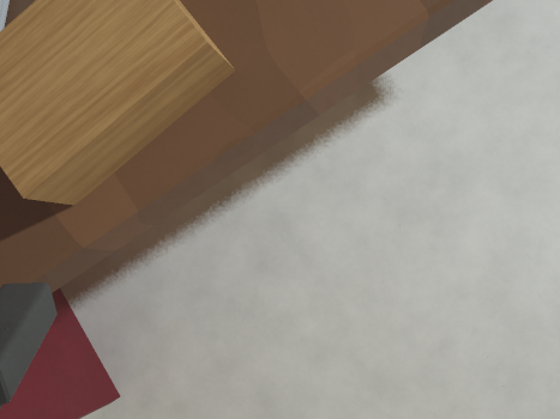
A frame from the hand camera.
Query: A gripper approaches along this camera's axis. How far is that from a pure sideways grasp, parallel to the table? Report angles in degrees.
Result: 77
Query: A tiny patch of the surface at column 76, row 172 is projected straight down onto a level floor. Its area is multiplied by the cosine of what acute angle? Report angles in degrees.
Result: 90
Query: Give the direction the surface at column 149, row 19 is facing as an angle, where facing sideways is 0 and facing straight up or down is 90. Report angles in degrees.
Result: 90
